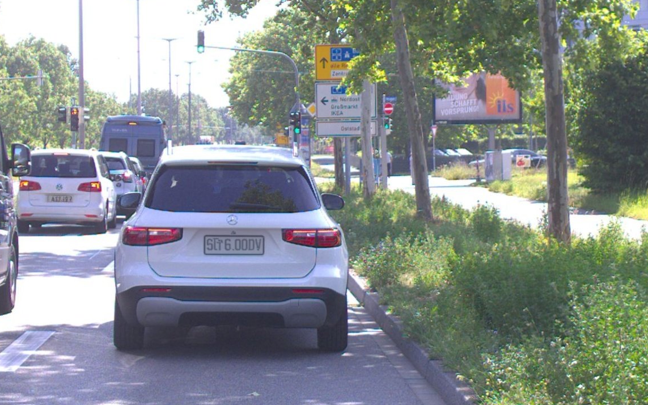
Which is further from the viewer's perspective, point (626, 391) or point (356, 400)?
point (356, 400)

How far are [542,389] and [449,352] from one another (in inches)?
129

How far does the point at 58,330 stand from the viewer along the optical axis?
672 inches

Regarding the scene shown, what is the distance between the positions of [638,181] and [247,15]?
17516 mm

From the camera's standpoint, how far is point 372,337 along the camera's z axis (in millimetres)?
16580

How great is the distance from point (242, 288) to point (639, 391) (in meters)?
6.00

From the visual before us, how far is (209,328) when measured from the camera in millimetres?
14314

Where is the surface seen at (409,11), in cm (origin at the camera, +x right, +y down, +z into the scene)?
(151, -335, 3424)

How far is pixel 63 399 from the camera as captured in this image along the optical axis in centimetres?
1236

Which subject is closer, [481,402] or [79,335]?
[481,402]

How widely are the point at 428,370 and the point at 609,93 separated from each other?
39.5m

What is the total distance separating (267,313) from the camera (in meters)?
14.3

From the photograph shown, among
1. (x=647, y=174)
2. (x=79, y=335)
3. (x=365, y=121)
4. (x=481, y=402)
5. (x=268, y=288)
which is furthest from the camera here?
(x=365, y=121)

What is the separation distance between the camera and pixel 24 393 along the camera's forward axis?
41.1ft

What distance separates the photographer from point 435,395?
1270cm

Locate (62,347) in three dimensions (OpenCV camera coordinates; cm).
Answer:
(-205, 113, 1517)

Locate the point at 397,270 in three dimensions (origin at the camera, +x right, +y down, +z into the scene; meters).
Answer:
(0.78, 0.72, 20.66)

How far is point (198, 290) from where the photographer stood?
46.9 ft

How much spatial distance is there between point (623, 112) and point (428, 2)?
19645mm

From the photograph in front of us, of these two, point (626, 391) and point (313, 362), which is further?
point (313, 362)

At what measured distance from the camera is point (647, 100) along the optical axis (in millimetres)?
52075

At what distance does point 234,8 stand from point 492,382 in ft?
175

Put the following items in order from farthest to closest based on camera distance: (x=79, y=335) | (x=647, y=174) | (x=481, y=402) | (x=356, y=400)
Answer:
1. (x=647, y=174)
2. (x=79, y=335)
3. (x=356, y=400)
4. (x=481, y=402)
